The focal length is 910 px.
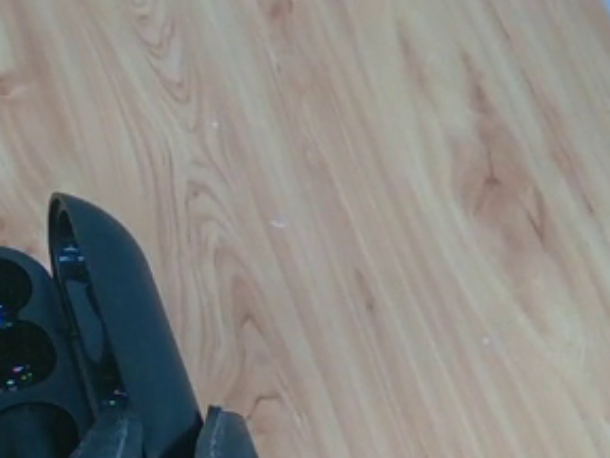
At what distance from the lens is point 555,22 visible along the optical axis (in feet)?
2.06

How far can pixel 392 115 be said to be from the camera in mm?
540

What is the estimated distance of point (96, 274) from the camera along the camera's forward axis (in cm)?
14.5

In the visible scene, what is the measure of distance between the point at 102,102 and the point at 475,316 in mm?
226

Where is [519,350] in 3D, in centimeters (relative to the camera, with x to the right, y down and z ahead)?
(11.2, 6.6, 49.6)

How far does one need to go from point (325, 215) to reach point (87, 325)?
1.143 ft

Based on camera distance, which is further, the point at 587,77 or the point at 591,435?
the point at 587,77

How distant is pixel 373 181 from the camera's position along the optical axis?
51.3 cm

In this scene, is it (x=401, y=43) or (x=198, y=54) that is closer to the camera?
(x=198, y=54)

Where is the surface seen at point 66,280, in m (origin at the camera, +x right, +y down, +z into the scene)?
(-0.040, 0.009, 0.150)

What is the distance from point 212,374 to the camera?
0.42 metres

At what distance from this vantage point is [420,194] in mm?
520

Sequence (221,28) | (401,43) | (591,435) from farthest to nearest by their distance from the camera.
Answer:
(401,43), (221,28), (591,435)

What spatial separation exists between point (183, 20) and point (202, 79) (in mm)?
40

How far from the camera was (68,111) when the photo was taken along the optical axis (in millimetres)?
461

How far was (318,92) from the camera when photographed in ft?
1.73

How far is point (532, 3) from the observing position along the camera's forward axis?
0.63 meters

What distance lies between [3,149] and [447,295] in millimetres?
242

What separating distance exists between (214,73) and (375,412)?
0.20 m

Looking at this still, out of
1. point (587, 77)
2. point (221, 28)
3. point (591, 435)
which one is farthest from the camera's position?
point (587, 77)

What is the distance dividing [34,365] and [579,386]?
404 mm

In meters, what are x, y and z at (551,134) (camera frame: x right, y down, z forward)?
(0.146, -0.055, 0.579)
